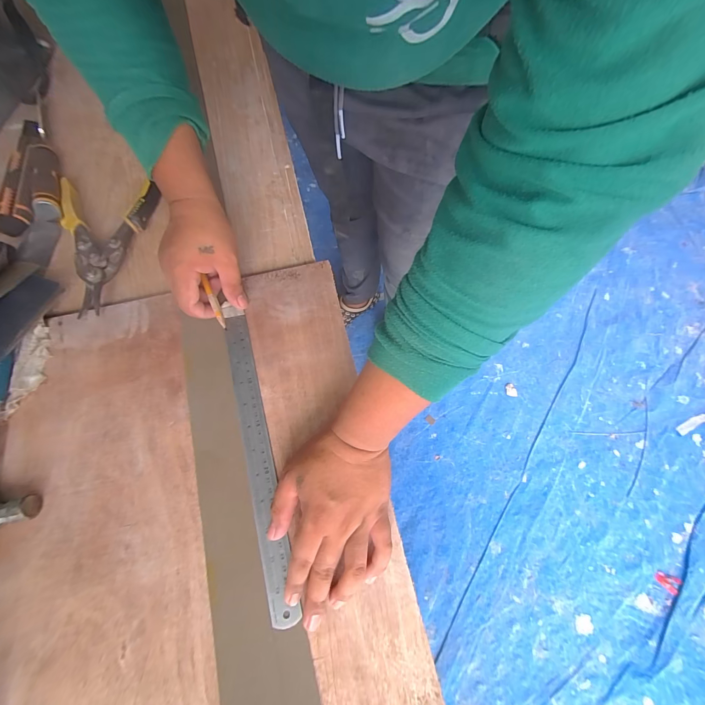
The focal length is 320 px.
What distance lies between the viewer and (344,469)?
28.6cm

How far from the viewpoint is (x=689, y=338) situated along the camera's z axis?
108.7 cm

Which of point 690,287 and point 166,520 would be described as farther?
point 690,287

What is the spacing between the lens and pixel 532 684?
762 millimetres

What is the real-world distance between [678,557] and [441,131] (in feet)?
3.942

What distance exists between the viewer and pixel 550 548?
2.835 ft

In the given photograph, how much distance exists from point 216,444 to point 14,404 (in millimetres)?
233

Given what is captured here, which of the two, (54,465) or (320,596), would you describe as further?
(54,465)

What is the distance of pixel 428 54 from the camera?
29.8cm

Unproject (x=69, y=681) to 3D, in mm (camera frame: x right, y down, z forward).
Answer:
(-245, 285, 277)

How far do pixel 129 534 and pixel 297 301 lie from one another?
30.0cm

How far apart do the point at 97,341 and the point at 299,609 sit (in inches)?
14.70

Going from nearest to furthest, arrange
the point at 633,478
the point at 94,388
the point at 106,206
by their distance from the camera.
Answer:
the point at 94,388, the point at 106,206, the point at 633,478

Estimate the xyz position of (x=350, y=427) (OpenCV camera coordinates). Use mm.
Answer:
(-1, 66, 283)

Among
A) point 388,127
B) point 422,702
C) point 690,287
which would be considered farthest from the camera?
point 690,287

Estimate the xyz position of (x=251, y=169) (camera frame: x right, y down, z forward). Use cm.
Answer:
(-15.7, -28.4, 49.5)

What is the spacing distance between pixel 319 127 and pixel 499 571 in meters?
1.071

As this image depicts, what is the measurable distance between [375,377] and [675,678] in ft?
3.872

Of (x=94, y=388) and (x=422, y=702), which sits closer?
(x=422, y=702)

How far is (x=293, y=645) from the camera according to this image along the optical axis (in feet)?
0.931

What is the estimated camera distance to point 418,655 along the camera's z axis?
0.280 meters

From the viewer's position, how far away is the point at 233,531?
12.39 inches

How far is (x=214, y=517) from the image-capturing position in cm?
31.9
